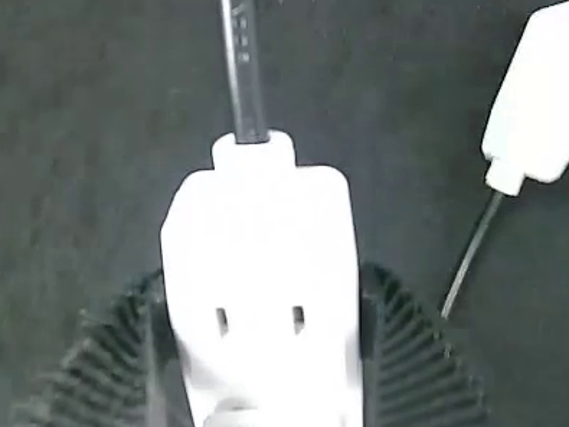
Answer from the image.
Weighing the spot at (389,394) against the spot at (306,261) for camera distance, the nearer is the spot at (389,394).
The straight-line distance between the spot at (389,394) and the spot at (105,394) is 1.6in.
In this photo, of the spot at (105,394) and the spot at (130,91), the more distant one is the spot at (130,91).
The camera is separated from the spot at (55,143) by 8.7in.
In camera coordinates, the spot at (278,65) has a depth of 8.4in.
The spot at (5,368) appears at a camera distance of 9.2in.
